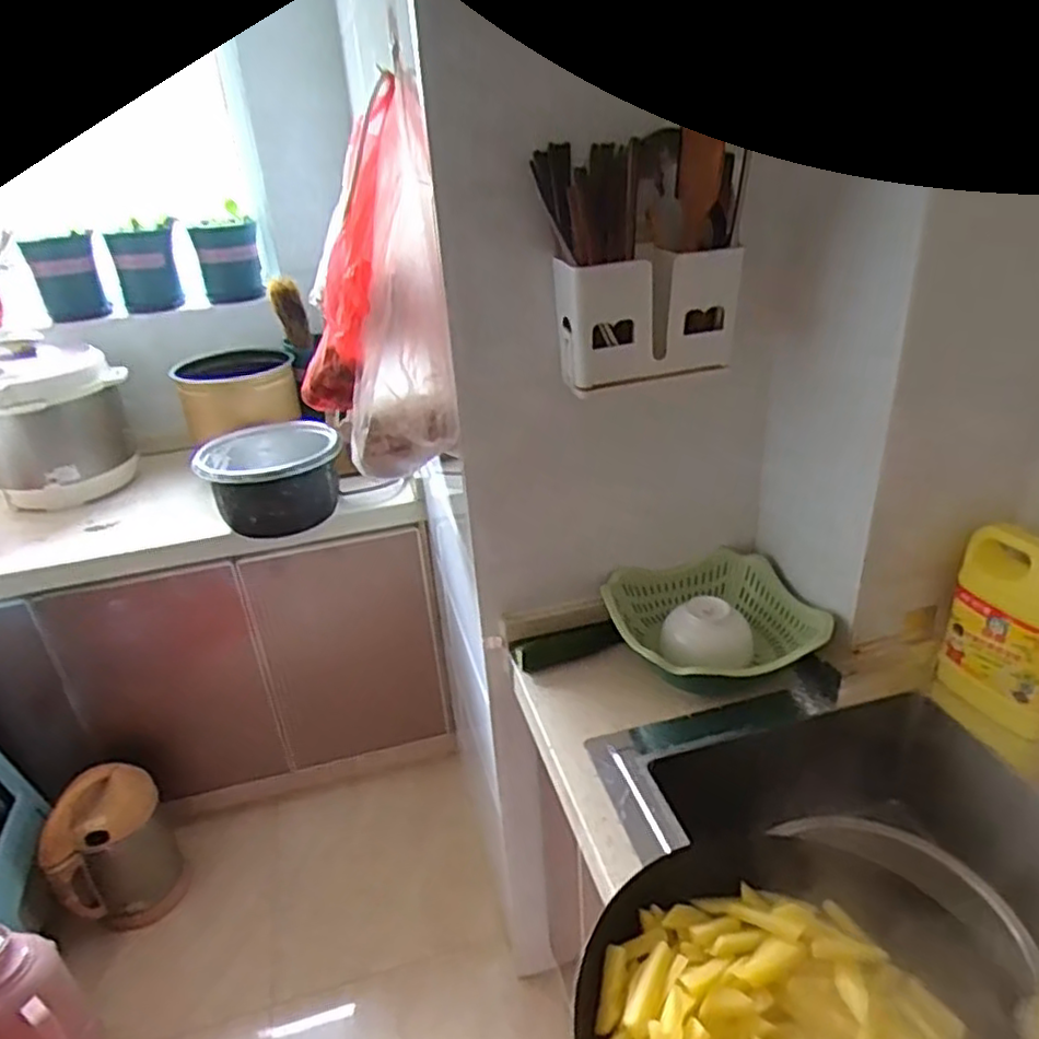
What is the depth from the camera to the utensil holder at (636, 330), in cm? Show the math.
Edge pixels: (556, 320), (735, 320)
True size across the view ≈ 20.4 cm
Size in the image = 735 − 556 = 179 px
Focal length ≈ 750 px
Distance from the camera = focal length × true size / size in the image = 750 × 20.4 / 179 = 85.5 cm
